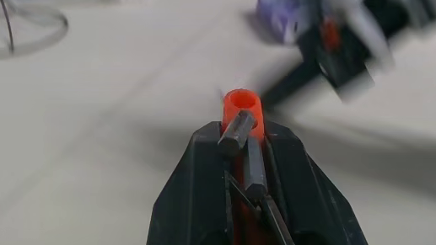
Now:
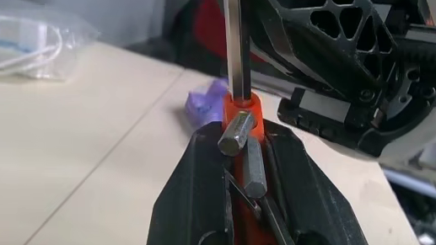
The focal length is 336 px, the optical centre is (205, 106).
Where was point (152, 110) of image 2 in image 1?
[224, 18]
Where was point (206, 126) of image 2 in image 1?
on the gripper
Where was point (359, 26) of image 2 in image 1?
moved
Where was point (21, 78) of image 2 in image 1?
[109, 2]
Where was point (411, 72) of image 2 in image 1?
out of view
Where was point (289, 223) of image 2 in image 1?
on the gripper
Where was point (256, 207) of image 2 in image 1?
on the gripper
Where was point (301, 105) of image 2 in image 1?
moved
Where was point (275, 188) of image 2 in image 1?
on the gripper
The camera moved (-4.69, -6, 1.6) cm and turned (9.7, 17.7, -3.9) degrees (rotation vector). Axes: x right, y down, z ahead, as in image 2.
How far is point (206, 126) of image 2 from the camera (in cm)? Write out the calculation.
Match in image 1: it moves with the camera, so can't triangulate
Depth ≈ 8.6 cm
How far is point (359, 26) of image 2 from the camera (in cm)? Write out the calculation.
Match in image 1: it moved, so can't triangulate
Depth ≈ 8.4 cm
